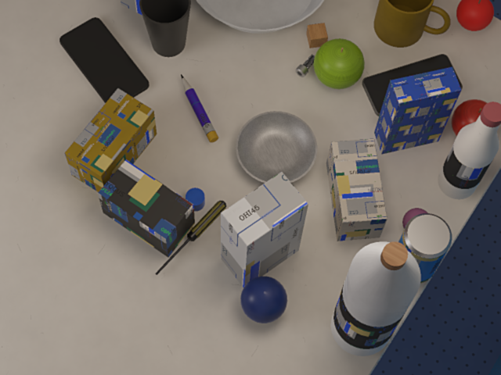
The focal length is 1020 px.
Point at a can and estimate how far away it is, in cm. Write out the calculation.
Position in the image: (427, 241)
Edges: (414, 217), (439, 264)
Apparent size = sqrt((439 - 414)^2 + (264 - 217)^2) = 53 px
Physical size: about 7.5 cm
Depth = focal length * physical size / apparent size = 1020 * 7.5 / 53 = 144.3 cm
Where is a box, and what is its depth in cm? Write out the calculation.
Position in the image: (416, 109)
Edges: (378, 119), (455, 101)
Apparent size = sqrt((455 - 378)^2 + (119 - 101)^2) = 79 px
Physical size: about 12.2 cm
Depth = focal length * physical size / apparent size = 1020 * 12.2 / 79 = 157.5 cm
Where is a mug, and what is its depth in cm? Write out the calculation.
Position in the image: (406, 23)
Edges: (373, 23), (450, 23)
Apparent size = 450 - 373 = 77 px
Physical size: about 12.4 cm
Depth = focal length * physical size / apparent size = 1020 * 12.4 / 77 = 164.3 cm
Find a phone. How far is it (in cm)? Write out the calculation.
Position in the image: (103, 60)
Edges: (85, 76), (122, 48)
Apparent size = sqrt((122 - 85)^2 + (76 - 48)^2) = 46 px
Physical size: about 7.5 cm
Depth = focal length * physical size / apparent size = 1020 * 7.5 / 46 = 166.3 cm
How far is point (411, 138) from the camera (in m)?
1.554
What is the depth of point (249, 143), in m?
1.573
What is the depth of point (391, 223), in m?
1.537
